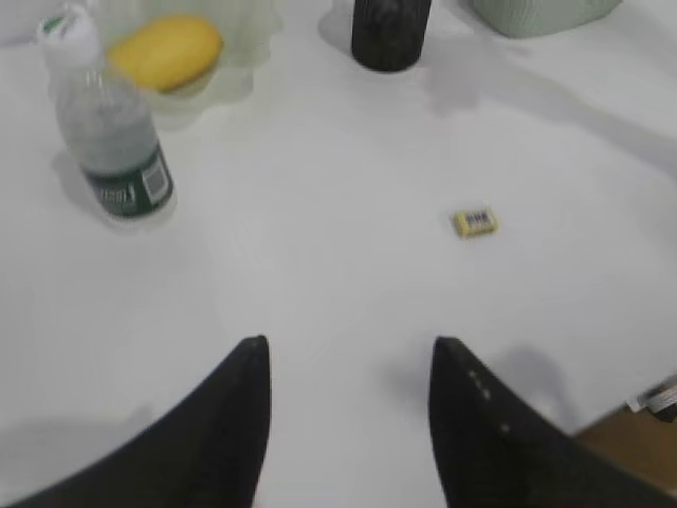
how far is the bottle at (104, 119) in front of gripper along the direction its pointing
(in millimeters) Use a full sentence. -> The bottle at (104, 119) lies ahead of the gripper tips, along the gripper axis, by 241mm.
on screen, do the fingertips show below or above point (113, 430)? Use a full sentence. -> In the photo, the fingertips are above point (113, 430).
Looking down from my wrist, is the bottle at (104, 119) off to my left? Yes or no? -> yes
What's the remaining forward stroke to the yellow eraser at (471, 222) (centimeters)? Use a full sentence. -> Along where the gripper points, the separation between its tips and the yellow eraser at (471, 222) is 30.8cm.
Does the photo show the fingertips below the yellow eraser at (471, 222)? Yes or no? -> Yes.
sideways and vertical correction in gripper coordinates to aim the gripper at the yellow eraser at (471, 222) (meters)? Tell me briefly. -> It's 0.106m right and 0.073m down.
